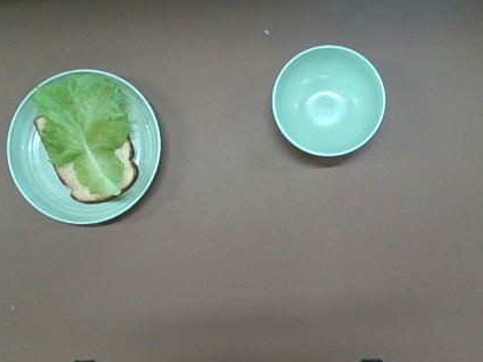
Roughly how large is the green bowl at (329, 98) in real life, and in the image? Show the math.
Real size ≈ 13.4 cm
Opposite edges: (273, 100), (384, 100)
Size in pixels = 384 - 273 = 111 px
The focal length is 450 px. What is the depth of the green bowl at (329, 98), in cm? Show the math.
Depth = focal length · real size / size in pixels = 450 · 13.4 / 111 = 54.3 cm
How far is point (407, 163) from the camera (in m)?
0.580
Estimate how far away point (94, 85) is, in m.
0.567
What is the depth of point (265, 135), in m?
0.587
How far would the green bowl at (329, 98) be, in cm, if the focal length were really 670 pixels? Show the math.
Depth = focal length · real size / size in pixels = 670 · 13.4 / 111 = 80.9 cm
